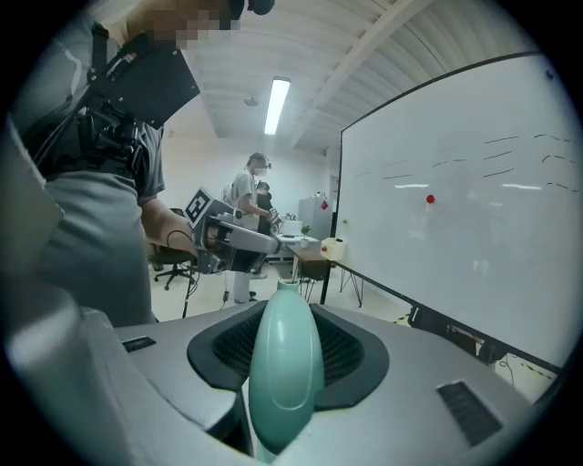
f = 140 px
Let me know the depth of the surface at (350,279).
2.9 m

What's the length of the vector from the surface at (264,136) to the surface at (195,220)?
4.1 m

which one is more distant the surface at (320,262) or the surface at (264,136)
The surface at (264,136)

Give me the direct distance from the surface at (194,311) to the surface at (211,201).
2.0 m

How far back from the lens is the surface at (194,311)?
1.5 m

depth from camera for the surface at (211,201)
0.2 m

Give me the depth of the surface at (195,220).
0.2 m

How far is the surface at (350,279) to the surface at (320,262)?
2.0 m

